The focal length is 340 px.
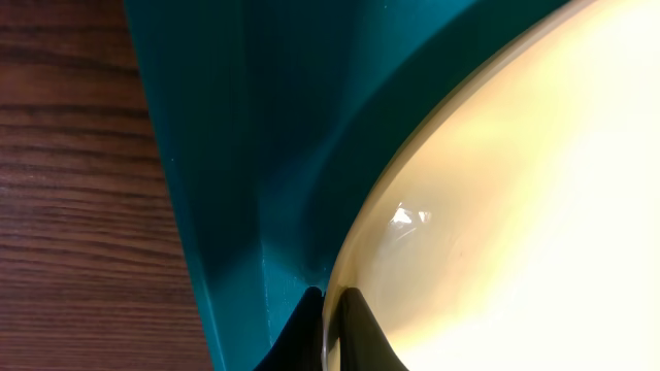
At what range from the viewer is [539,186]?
0.296ft

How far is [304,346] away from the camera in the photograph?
62 mm

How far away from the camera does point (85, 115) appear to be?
0.08 metres

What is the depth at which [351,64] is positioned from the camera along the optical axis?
0.07 metres

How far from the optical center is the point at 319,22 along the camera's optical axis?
7.0 centimetres

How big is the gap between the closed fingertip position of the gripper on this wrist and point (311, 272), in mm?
12

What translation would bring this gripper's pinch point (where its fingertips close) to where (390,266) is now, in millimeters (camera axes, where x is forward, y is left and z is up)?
(3, -18, 10)

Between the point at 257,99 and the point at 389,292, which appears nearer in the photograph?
the point at 257,99

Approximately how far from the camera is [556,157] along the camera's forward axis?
0.284ft

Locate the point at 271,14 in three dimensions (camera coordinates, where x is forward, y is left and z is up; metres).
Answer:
(0.069, 0.012, 0.035)

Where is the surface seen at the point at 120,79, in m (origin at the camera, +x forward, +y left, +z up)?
(0.073, 0.047, 0.024)

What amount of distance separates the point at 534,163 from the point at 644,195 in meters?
0.03

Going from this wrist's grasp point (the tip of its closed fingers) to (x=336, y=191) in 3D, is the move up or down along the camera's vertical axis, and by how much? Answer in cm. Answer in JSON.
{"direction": "up", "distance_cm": 3.2}

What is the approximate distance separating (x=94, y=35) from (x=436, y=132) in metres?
0.08

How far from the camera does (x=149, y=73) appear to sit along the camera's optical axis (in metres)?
0.07

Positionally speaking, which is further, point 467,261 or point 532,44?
point 467,261

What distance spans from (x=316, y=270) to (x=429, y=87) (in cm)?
6.2

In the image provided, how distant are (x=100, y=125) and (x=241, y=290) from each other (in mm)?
58

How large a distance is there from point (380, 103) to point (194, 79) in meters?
0.04

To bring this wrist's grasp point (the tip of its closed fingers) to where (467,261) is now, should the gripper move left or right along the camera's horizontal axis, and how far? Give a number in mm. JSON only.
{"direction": "right", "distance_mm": 42}

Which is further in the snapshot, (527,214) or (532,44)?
(527,214)

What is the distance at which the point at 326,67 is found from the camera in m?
0.07

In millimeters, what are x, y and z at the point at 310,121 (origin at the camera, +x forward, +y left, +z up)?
(81, 5, 16)

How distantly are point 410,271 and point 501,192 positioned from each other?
3.4cm

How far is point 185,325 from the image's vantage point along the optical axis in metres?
0.12
